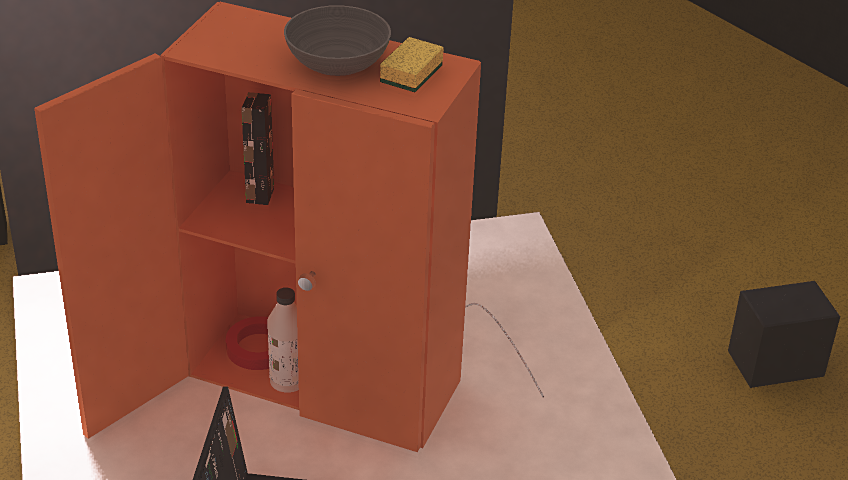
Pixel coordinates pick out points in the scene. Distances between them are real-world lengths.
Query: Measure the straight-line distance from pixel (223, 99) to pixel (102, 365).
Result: 0.47 m or so.
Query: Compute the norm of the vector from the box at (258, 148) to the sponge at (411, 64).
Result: Estimated: 0.36 m.
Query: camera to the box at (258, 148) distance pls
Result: I'd say 2.35 m.
